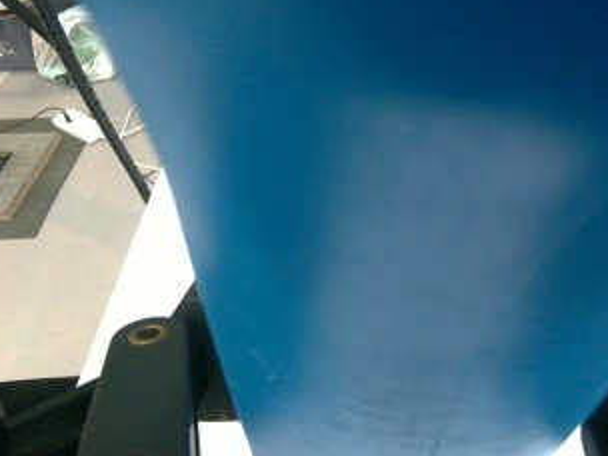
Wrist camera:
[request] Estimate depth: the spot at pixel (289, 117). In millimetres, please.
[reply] 40mm.
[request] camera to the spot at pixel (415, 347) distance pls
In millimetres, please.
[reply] 56mm.
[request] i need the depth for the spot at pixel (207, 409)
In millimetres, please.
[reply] 83mm.
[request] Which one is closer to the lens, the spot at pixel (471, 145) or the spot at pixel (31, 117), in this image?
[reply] The spot at pixel (471, 145).
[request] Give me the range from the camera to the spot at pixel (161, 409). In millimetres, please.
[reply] 62mm.
